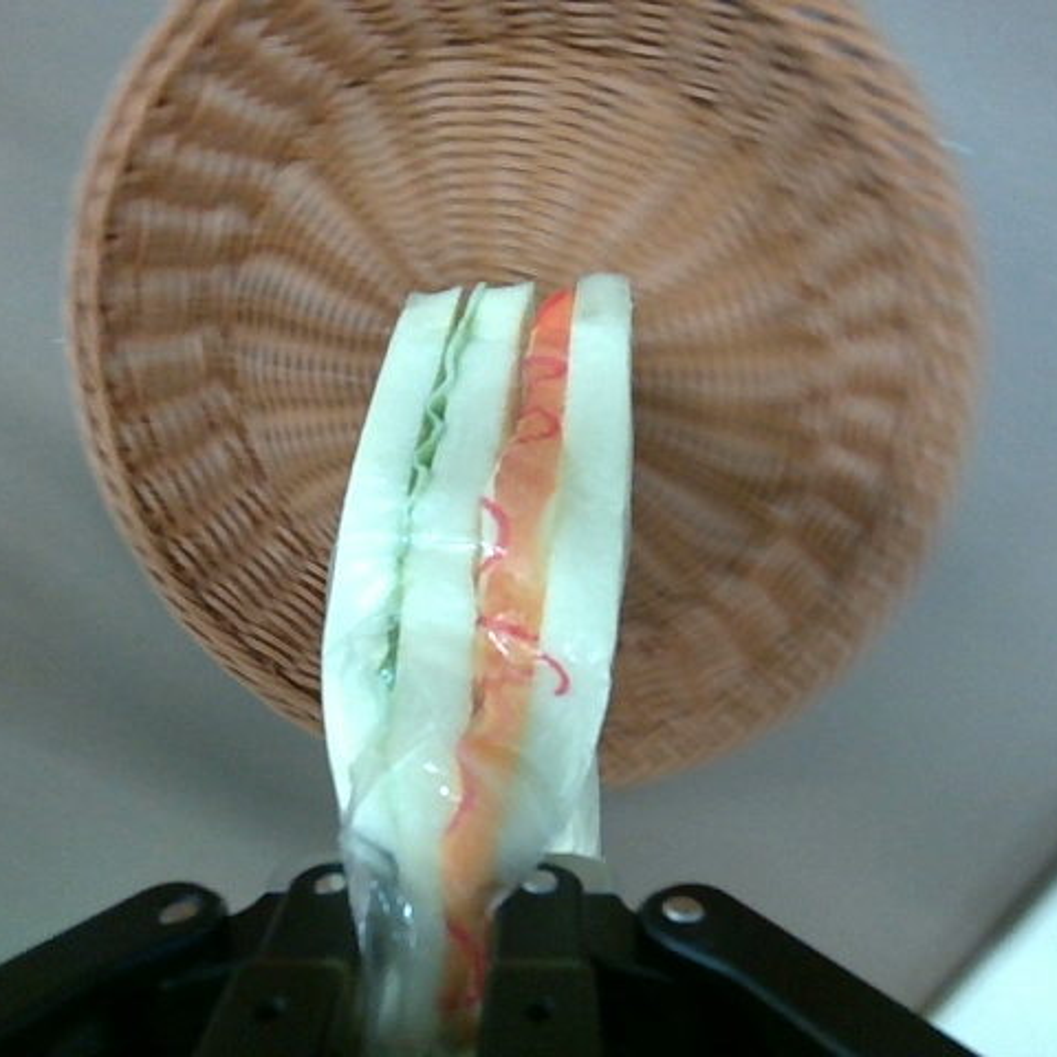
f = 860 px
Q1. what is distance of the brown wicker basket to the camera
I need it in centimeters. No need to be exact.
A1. 30

